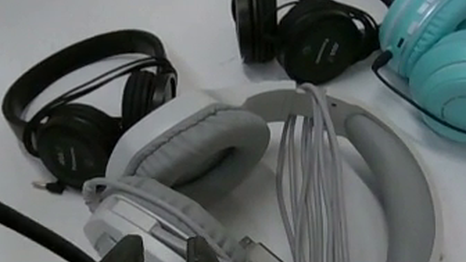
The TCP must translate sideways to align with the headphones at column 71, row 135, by 3.1 inches left.
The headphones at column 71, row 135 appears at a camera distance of 15.6 inches.
